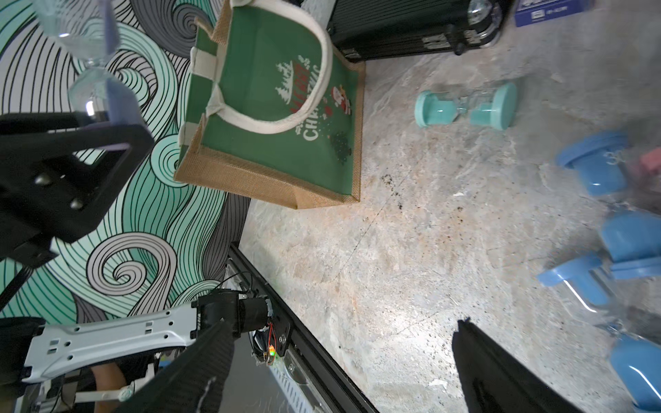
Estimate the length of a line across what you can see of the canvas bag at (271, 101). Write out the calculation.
Physical size ≈ 28.6 cm
Edges: (188, 91), (362, 113)
Size in the image = √((362 − 188)² + (113 − 91)²) = 175 px
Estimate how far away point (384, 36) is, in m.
0.346
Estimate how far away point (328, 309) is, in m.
0.405
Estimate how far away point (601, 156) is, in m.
0.187
